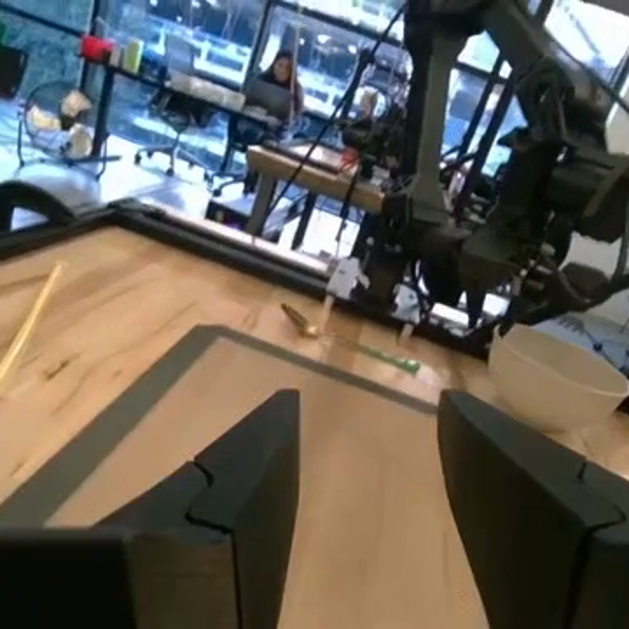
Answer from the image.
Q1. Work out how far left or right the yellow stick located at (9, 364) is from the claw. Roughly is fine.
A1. 0.24 m to the left.

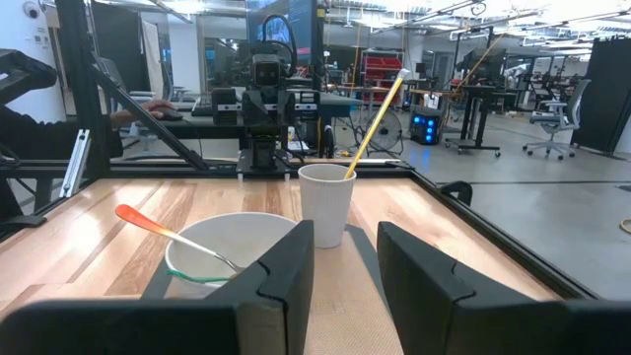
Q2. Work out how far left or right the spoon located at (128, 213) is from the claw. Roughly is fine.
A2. 0.21 m to the left.

